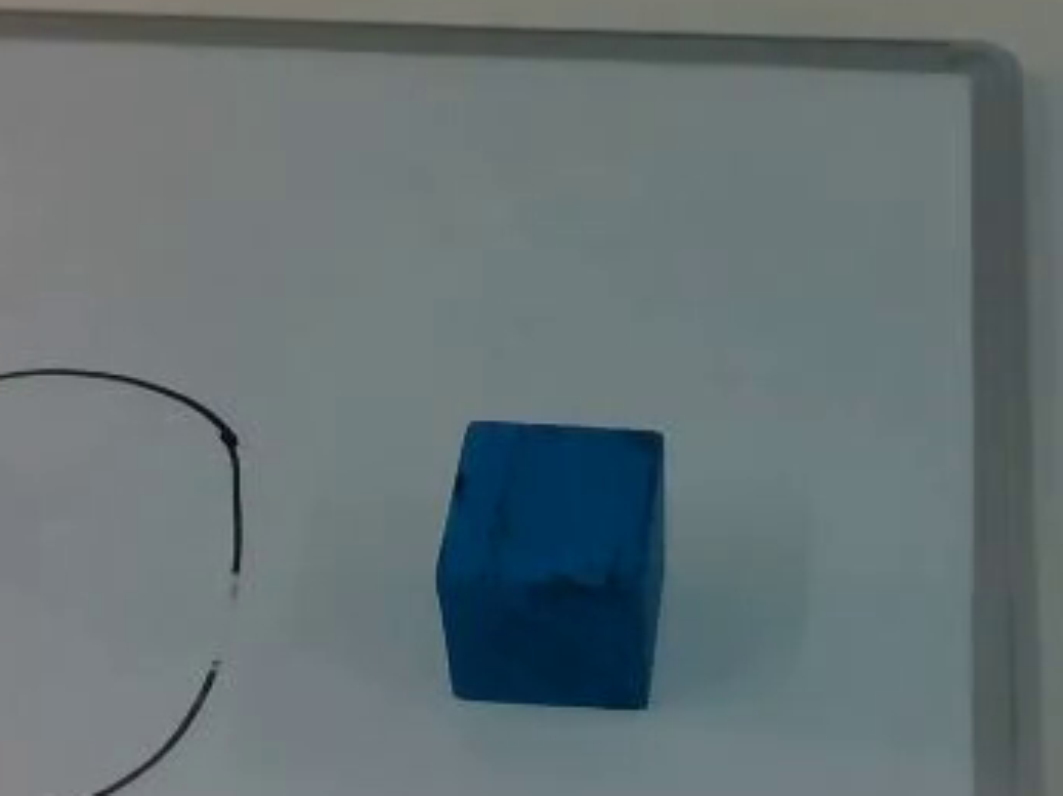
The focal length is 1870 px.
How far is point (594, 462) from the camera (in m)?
0.44
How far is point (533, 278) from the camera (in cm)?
55.7
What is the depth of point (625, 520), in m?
0.43
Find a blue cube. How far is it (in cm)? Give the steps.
Pixel: (551, 551)
Edge pixels: (542, 701), (558, 425)
Apparent span = √((558 − 542)² + (701 − 425)²) = 276 px
Real span ≈ 6.7 cm
Distance = focal length × real span ÷ apparent span = 1870 × 6.7 ÷ 276 = 45.4 cm
